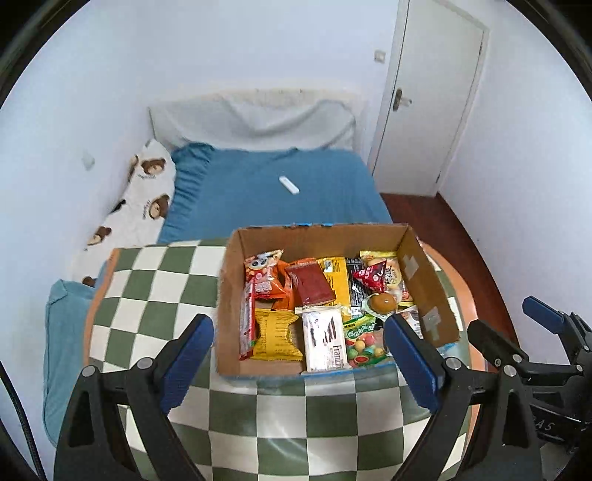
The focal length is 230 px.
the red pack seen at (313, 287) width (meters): 0.06
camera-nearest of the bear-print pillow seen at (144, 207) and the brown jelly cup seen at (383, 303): brown jelly cup
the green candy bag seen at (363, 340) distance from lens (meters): 0.32
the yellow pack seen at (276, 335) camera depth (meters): 0.31
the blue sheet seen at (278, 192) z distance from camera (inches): 45
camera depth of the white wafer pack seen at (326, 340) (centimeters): 31
